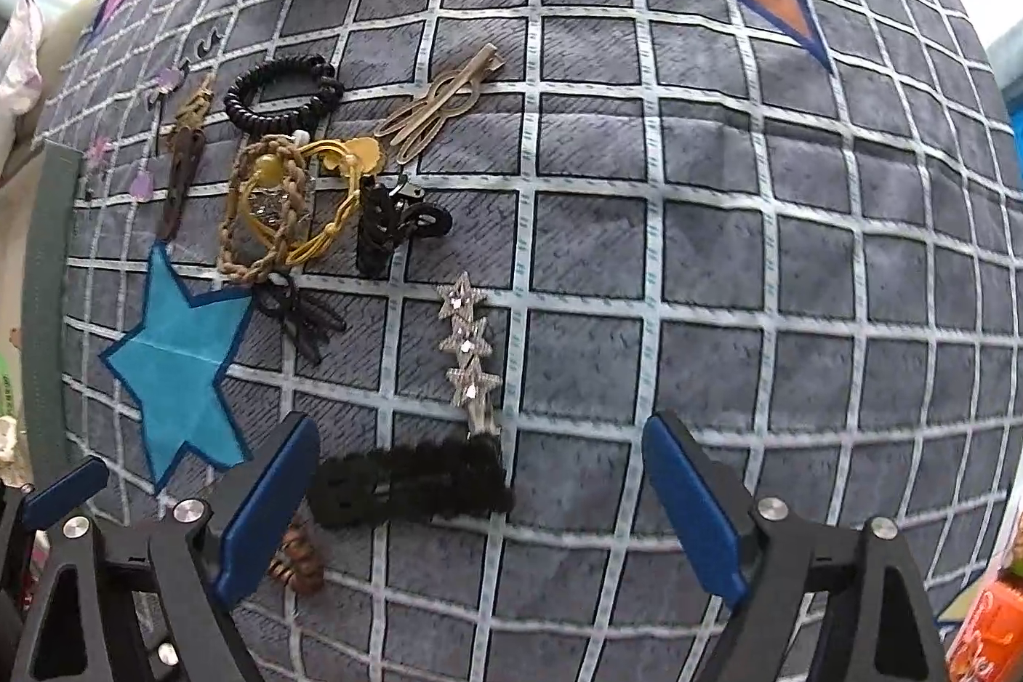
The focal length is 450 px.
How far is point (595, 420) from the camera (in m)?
0.137
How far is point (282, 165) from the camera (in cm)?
15.4
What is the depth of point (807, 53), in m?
0.129
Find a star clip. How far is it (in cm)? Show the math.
Location: (464, 341)
Edges: (459, 316), (467, 365)
Apparent size = sqrt((467 - 459)^2 + (365 - 316)^2) = 50 px
True size ≈ 1.6 cm
Distance from the camera = focal length * true size / apparent size = 450 * 1.6 / 50 = 14.4 cm
